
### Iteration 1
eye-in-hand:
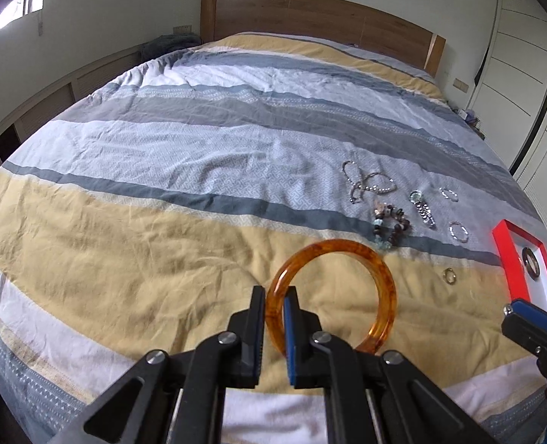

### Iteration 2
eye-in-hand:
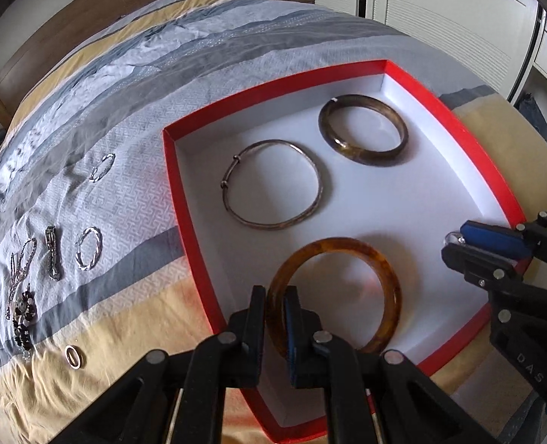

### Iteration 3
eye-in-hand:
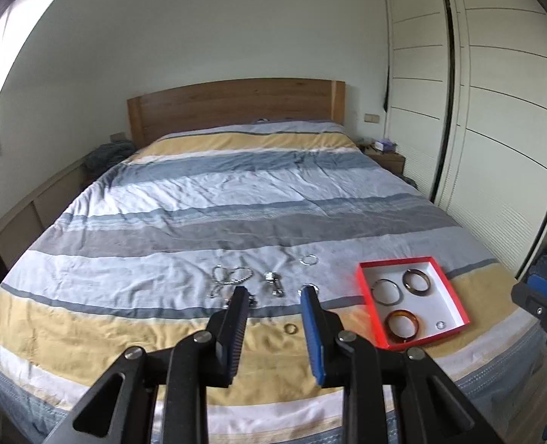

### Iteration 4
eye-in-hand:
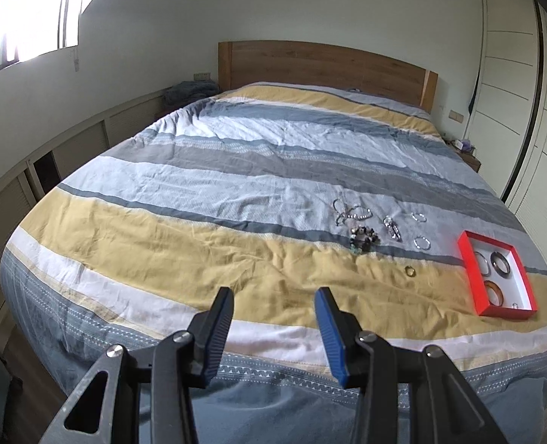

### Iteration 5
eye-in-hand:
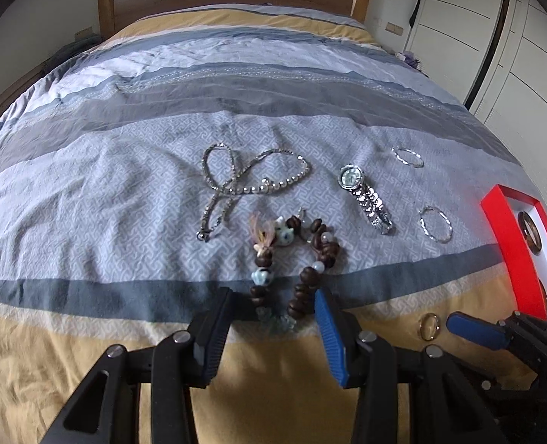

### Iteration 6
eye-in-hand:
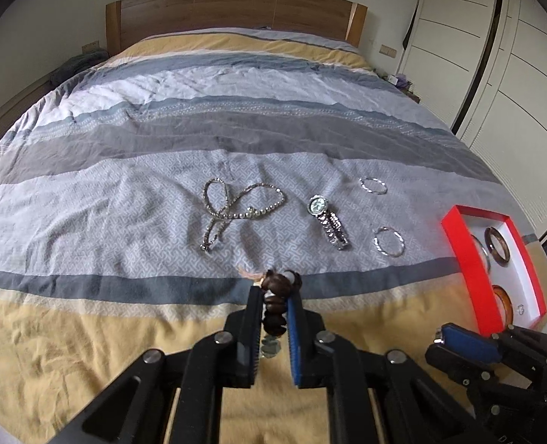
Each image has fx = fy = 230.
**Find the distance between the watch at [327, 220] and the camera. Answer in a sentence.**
The depth is 9.8 inches.

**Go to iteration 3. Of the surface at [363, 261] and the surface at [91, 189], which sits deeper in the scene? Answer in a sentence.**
That would be the surface at [91, 189].

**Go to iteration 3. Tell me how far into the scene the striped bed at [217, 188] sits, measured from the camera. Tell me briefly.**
35.9 inches.

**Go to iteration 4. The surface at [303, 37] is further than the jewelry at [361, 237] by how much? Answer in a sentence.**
The surface at [303, 37] sits 39.8 inches further back.

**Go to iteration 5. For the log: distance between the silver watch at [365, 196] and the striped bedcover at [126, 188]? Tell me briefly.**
7.6 inches

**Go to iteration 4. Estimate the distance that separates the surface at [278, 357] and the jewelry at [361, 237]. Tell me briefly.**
Straight line: 10.7 inches.

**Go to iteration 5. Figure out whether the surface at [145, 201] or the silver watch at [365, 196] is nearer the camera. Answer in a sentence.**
The surface at [145, 201] is closest.

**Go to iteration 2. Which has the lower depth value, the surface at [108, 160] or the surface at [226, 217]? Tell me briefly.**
The surface at [226, 217], by the look of it.

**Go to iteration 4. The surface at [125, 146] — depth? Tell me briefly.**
Looks like 27.6 inches.

